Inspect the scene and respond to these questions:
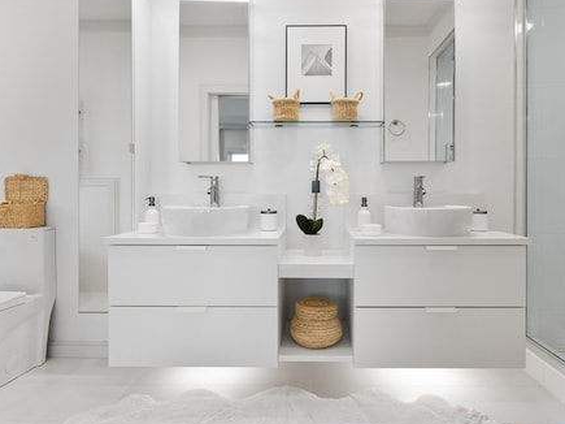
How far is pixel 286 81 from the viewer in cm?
231

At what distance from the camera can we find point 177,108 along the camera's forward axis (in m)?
2.37

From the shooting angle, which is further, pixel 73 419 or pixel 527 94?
pixel 527 94

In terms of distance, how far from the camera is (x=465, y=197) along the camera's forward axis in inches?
89.5

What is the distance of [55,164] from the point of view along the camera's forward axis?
2465 millimetres

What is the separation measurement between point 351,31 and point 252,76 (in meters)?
0.63

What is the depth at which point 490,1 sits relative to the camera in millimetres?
2215

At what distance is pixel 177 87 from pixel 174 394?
64.6 inches

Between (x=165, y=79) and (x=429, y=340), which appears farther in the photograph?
(x=165, y=79)

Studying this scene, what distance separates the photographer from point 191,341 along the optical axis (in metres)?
1.86

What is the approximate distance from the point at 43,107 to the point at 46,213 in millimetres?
631

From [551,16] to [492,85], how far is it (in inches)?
16.9

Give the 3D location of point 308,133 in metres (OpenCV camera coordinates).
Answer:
(0.16, -0.46, 2.33)

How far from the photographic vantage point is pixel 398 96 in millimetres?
2200

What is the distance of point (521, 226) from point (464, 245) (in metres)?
0.70

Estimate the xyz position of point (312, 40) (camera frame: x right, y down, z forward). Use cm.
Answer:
(18, -98, 227)

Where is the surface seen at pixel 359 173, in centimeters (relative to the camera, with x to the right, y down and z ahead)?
(45, -23, 231)

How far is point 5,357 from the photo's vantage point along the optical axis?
2.18 metres

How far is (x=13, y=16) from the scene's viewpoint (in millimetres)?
2428

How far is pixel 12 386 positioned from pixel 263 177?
5.51 ft
